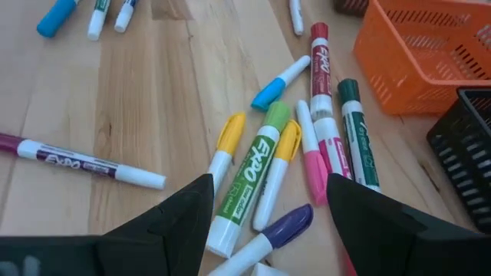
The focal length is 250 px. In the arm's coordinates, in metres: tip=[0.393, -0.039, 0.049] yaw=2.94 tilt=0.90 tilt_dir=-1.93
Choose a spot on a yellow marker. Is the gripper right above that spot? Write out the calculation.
Yellow marker: at (232, 130)
Where the gripper would land: (248, 209)
Offset right in the image ≈ -0.011 m
Offset up in the image ≈ 0.058 m
Image right, in the arm's axes = (cos(yaw), sin(yaw)) = (cos(2.94), sin(2.94)) = (-0.980, 0.200)
Image up, in the arm's axes = (-sin(yaw), cos(yaw)) = (-0.200, -0.980)
Move = offset right × image right + offset up × image up = -0.011 × (-0.980, 0.200) + 0.058 × (-0.200, -0.980) = (-0.001, -0.059) m
New position = tip + move = (0.393, -0.039) + (-0.001, -0.059) = (0.392, -0.098) m
Distance to move = √((-0.001)² + (-0.059)²) = 0.059 m
Lined up (within 0.02 m)? 0.059 ≥ 0.02, so no
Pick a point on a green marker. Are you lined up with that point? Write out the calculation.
Green marker: at (225, 227)
Where the gripper would land: (248, 209)
Offset right in the image ≈ -0.014 m
Offset up in the image ≈ -0.011 m
Image right, in the arm's axes = (cos(yaw), sin(yaw)) = (cos(2.94), sin(2.94)) = (-0.980, 0.200)
Image up, in the arm's axes = (-sin(yaw), cos(yaw)) = (-0.200, -0.980)
Move = offset right × image right + offset up × image up = -0.014 × (-0.980, 0.200) + (-0.011) × (-0.200, -0.980) = (0.016, 0.008) m
New position = tip + move = (0.393, -0.039) + (0.016, 0.008) = (0.409, -0.031) m
Distance to move = √(0.016² + 0.008²) = 0.018 m
Lined up (within 0.02 m)? 0.018 < 0.02, so yes
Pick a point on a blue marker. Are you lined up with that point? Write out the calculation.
Blue marker: at (270, 95)
Where the gripper would land: (248, 209)
Offset right in the image ≈ 0.019 m
Offset up in the image ≈ 0.096 m
Image right, in the arm's axes = (cos(yaw), sin(yaw)) = (cos(2.94), sin(2.94)) = (-0.980, 0.200)
Image up, in the arm's axes = (-sin(yaw), cos(yaw)) = (-0.200, -0.980)
Move = offset right × image right + offset up × image up = 0.019 × (-0.980, 0.200) + 0.096 × (-0.200, -0.980) = (-0.038, -0.090) m
New position = tip + move = (0.393, -0.039) + (-0.038, -0.090) = (0.355, -0.129) m
Distance to move = √((-0.038)² + (-0.090)²) = 0.098 m
Lined up (within 0.02 m)? 0.098 ≥ 0.02, so no
